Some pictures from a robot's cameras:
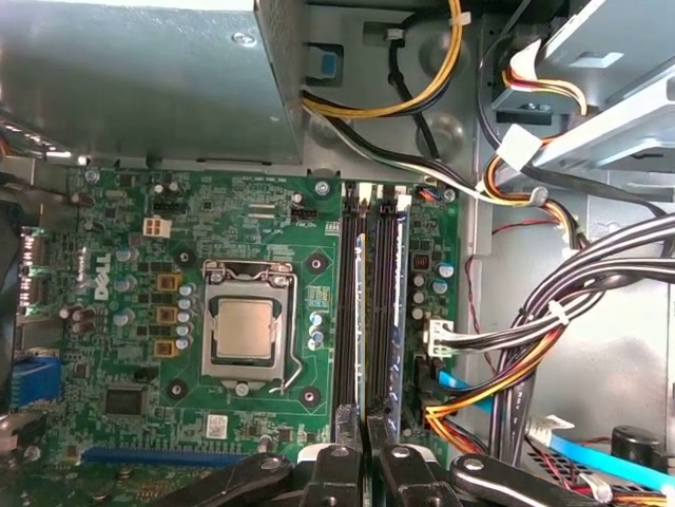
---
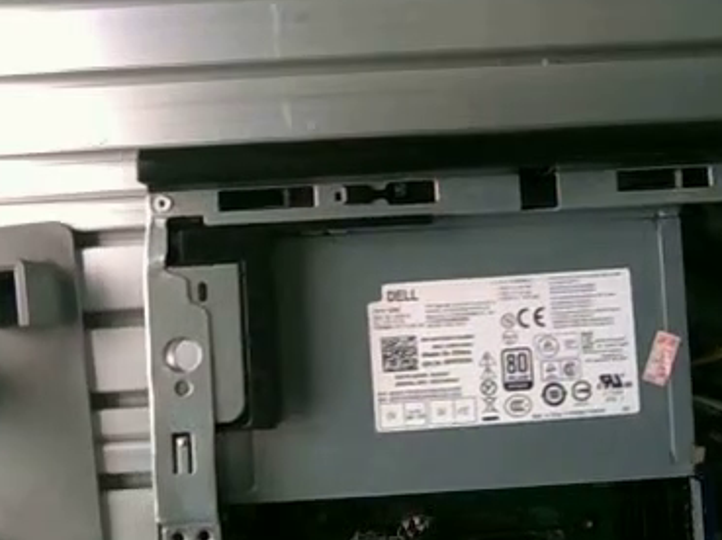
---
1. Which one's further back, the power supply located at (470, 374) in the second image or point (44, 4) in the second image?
point (44, 4) in the second image
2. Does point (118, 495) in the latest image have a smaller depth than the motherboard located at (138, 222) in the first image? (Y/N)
N
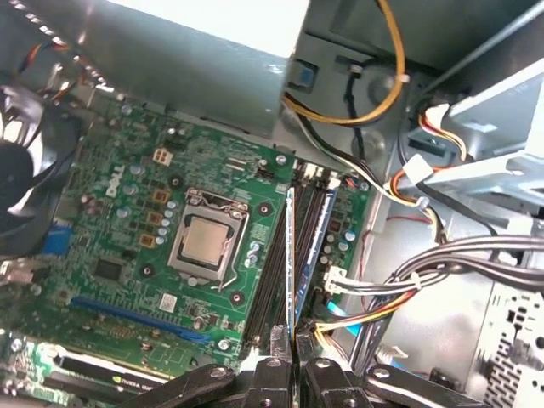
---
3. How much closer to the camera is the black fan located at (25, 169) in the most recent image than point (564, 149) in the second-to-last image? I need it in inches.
1.4 inches
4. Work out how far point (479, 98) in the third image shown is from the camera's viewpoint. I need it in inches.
7.8 inches
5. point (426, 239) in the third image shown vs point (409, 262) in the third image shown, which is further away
point (426, 239) in the third image shown
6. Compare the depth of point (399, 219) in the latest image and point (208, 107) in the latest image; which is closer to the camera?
point (208, 107) in the latest image
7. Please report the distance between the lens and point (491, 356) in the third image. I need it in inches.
11.5 inches
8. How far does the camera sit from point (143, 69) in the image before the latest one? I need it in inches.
14.9 inches
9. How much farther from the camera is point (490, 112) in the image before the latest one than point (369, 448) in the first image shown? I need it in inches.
10.4 inches
